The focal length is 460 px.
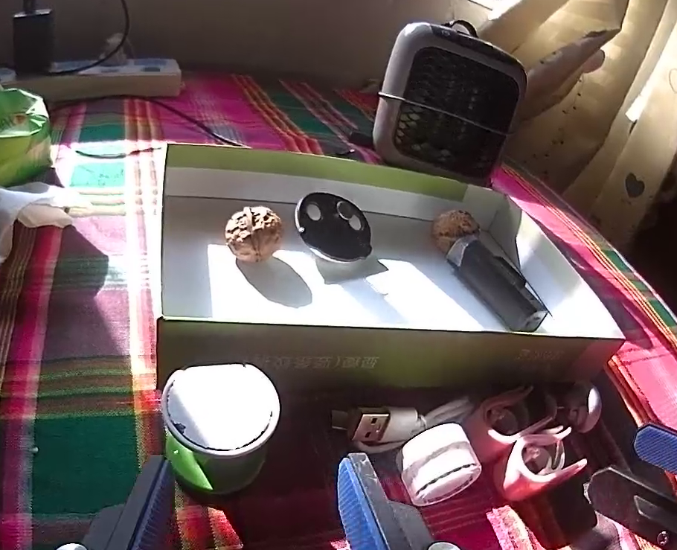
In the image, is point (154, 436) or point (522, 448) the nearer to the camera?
point (154, 436)

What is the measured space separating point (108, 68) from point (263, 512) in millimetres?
437

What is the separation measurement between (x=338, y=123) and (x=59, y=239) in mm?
324

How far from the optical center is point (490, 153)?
37.4 centimetres

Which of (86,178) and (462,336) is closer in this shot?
(462,336)

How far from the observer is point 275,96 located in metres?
0.495

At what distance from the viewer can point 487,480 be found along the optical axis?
0.547ft

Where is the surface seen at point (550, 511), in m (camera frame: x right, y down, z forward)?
(0.095, 0.094, 0.163)

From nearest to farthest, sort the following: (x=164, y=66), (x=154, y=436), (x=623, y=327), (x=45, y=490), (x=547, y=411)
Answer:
(x=45, y=490)
(x=154, y=436)
(x=547, y=411)
(x=623, y=327)
(x=164, y=66)

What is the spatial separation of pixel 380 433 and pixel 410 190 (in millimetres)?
188

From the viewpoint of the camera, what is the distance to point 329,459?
154 mm

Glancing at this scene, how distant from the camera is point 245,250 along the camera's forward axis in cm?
21.4

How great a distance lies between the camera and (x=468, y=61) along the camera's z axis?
334 millimetres

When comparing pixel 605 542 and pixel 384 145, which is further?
pixel 384 145

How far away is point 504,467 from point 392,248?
15.0 cm

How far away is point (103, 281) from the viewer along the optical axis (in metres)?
0.189

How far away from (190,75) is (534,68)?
468mm

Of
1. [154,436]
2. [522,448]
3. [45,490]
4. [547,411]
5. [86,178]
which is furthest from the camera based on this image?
[86,178]

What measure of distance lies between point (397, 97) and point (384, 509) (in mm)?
333

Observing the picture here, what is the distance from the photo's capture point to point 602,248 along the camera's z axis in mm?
440

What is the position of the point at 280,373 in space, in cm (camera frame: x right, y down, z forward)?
(-2.0, 3.5, 15.9)

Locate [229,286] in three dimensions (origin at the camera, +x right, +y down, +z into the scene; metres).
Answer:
(-0.050, 0.005, 0.207)

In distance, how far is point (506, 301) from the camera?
0.811ft
